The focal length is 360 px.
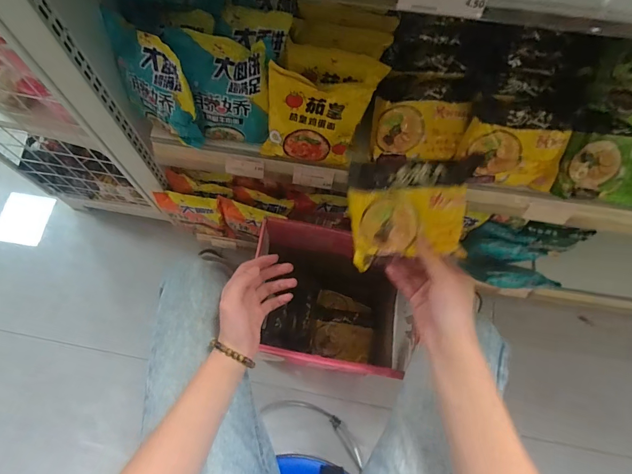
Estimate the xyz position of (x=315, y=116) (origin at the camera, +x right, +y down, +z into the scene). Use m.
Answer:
(-0.003, -0.173, 0.526)

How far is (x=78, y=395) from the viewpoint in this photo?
1044mm

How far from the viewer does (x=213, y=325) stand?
47.3cm

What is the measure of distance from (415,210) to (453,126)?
198 mm

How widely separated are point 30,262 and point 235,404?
930mm

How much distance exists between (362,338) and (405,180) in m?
0.538

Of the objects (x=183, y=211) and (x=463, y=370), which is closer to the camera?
(x=463, y=370)

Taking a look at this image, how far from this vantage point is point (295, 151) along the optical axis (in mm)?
578

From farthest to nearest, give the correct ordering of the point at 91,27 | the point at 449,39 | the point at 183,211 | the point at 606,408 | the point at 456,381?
the point at 606,408 > the point at 183,211 > the point at 449,39 > the point at 91,27 > the point at 456,381

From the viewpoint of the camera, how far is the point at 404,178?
44.7 centimetres

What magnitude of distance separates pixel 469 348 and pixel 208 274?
1.106ft

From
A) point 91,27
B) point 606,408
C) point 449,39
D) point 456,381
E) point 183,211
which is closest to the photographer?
point 456,381

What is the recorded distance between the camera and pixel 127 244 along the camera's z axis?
3.678ft

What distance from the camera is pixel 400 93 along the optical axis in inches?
22.05

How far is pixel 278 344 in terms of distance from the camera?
32.76 inches

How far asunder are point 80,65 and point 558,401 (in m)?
1.409

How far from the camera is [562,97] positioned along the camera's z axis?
2.106 feet

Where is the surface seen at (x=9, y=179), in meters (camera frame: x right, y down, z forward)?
(-0.994, -0.188, 1.084)

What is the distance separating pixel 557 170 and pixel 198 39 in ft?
1.900

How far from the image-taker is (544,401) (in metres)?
1.145

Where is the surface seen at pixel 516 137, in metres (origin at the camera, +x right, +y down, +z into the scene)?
(0.287, -0.143, 0.559)

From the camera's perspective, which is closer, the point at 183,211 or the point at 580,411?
the point at 183,211

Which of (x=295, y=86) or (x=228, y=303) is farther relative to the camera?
(x=295, y=86)
